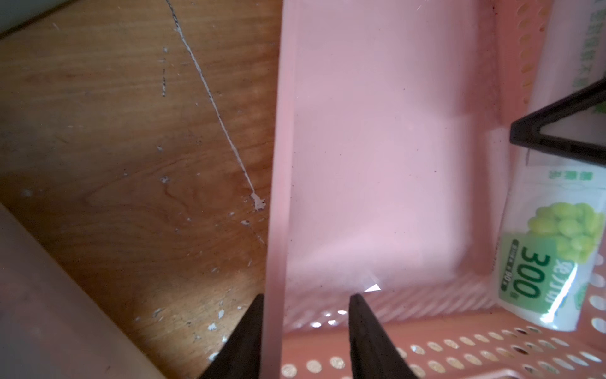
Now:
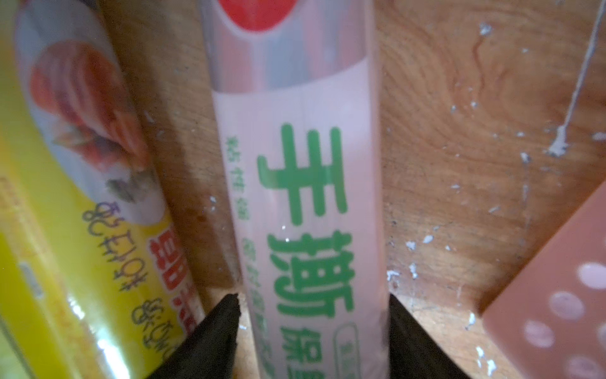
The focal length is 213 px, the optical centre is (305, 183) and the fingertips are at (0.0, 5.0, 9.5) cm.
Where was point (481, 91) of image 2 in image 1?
[188, 209]
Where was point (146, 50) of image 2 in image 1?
out of view
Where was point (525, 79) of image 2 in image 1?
[210, 186]
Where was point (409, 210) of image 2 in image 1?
[193, 307]
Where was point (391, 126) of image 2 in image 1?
[140, 269]
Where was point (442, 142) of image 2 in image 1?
[184, 252]
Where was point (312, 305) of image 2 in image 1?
out of view
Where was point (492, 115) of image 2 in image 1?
[205, 216]
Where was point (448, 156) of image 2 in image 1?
[195, 256]
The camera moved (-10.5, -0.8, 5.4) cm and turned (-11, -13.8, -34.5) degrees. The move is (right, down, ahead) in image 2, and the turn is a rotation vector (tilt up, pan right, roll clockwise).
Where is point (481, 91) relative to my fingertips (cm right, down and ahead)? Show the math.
Match in image 1: (188, 209)
Lens distortion: small
With the camera's turn undone = (188, 209) rotated by (11, 13.8, 34.5) degrees = (261, 118)
Shift in x = 261 - 481 = -220 px
Pixels from centre = 261 - 305 = -44 px
Depth = (focal length * move right - pixels from centre * move ahead) / shift = (213 * (-10.5) - (-44) * 5.4) / (-220) = (-2236.5 - (-237.6)) / (-220) = -1998.9 / (-220) = 9.1 cm
Right of the camera ≈ 7.5 cm
Down from the camera ≈ -3.7 cm
Offset = (right, down, depth) - fingertips = (7.5, -3.7, 9.1) - (0.0, 5.0, 9.5) = (7.5, -8.7, -0.4) cm
If I closed now, would that point be between the fingertips? no
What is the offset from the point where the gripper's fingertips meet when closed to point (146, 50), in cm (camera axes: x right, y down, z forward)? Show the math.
Match in image 1: out of view, so can't triangulate
Depth by eye ≈ 8.5 cm
Right of the camera ≈ -6.4 cm
Down from the camera ≈ -5.0 cm
Offset = (right, down, depth) - fingertips = (-6.4, -5.0, 8.5) - (0.0, 5.0, 9.5) = (-6.4, -10.0, -1.0) cm
If I closed now, would that point be between the fingertips? no
